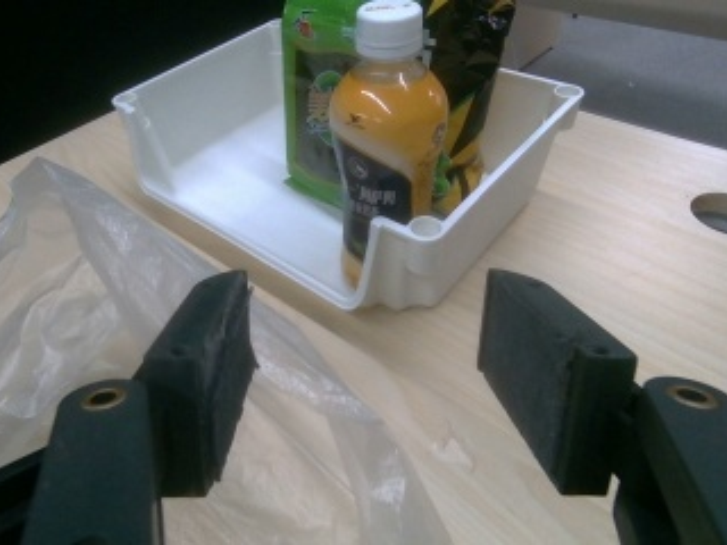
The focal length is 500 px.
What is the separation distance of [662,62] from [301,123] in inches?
83.08

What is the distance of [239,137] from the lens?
0.471 m

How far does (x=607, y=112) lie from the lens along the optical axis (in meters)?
1.742

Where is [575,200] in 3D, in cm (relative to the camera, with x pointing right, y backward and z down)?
(15.8, -38.4, -5.4)

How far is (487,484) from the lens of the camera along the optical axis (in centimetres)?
24.1

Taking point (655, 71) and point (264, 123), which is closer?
point (264, 123)

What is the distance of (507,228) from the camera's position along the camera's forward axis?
36.5 centimetres

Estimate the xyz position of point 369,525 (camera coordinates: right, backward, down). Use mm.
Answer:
(2, -228, 117)

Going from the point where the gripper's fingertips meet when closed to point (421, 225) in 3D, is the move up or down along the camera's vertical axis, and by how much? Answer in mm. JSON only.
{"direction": "up", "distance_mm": 30}

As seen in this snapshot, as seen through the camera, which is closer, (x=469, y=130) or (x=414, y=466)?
(x=414, y=466)

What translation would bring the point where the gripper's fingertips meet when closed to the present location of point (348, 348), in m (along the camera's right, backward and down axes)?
(-0.009, -0.185, 0.039)

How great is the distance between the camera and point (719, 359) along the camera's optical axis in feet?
0.944

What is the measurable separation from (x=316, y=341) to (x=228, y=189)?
0.599 feet

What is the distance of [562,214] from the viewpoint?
0.374 m

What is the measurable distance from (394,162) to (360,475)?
155 mm

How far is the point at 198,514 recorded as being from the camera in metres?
0.230

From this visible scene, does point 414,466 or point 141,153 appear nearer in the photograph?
point 414,466

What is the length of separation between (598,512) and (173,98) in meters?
0.410

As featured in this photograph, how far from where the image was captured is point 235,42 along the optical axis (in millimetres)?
436

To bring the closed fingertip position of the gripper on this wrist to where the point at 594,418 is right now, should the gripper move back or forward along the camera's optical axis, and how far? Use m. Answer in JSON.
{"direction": "back", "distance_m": 0.039}

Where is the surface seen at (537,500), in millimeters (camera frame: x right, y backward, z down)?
(80, -237, 106)

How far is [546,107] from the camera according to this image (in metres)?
0.355

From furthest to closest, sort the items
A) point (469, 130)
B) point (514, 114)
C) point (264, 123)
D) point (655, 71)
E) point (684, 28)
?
1. point (655, 71)
2. point (684, 28)
3. point (264, 123)
4. point (514, 114)
5. point (469, 130)

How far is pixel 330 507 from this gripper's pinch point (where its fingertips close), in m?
0.160

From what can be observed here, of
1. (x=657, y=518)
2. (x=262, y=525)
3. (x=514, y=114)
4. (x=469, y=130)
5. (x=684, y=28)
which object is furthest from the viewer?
(x=684, y=28)

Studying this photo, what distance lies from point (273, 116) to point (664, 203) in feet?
1.146

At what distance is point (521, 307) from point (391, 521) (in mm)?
179
